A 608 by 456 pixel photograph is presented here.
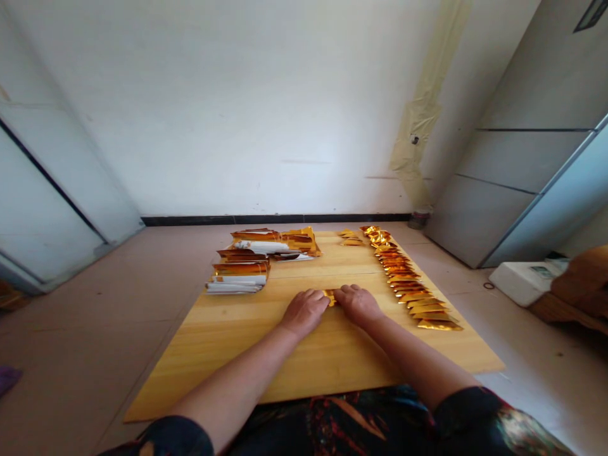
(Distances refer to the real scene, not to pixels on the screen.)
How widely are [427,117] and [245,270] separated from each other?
1.775 metres

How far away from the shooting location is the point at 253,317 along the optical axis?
1.479ft

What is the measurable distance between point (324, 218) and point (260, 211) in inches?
23.84

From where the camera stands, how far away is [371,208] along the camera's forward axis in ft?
6.068

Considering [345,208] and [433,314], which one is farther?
[345,208]

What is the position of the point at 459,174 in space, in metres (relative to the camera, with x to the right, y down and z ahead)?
(1.117, -0.514, 1.282)

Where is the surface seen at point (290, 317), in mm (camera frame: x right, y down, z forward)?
(-23, 227, 393)

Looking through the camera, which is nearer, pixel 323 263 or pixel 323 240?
pixel 323 263

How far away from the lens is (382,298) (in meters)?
0.468

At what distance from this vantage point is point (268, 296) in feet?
1.639

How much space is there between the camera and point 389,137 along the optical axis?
4.820 ft

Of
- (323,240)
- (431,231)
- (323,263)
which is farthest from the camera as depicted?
(431,231)

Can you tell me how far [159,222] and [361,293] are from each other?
81.54 inches

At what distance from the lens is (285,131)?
1.525m

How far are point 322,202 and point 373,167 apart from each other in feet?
1.942

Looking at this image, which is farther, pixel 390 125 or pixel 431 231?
pixel 431 231

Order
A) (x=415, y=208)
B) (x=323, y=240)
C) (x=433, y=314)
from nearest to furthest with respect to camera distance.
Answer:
(x=433, y=314) < (x=323, y=240) < (x=415, y=208)

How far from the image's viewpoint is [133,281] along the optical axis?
1.307 meters

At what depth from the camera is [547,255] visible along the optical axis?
1.186 metres

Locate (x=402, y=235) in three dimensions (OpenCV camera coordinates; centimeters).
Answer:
(92.9, 9.8, 176.6)

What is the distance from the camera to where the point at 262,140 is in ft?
5.136

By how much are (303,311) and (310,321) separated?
27mm

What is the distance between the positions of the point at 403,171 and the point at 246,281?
173.3cm
